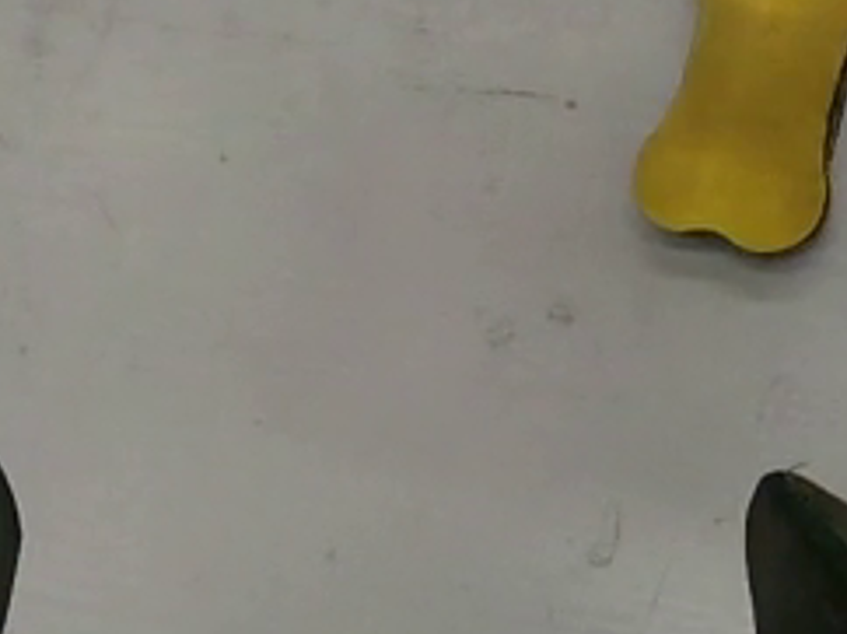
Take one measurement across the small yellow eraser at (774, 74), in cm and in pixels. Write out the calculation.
Real size ≈ 3.3 cm
Opposite edges: (689, 51), (845, 94)
Apparent size = √((845 − 689)² + (94 − 51)²) = 162 px
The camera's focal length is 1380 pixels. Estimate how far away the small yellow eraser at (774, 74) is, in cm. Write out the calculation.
Distance = focal length × real size / apparent size = 1380 × 3.3 / 162 = 28.1 cm
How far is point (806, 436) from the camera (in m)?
0.299
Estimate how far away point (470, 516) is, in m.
0.325
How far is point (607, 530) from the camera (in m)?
0.313
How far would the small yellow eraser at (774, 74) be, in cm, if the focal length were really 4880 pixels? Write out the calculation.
Distance = focal length × real size / apparent size = 4880 × 3.3 / 162 = 99.4 cm
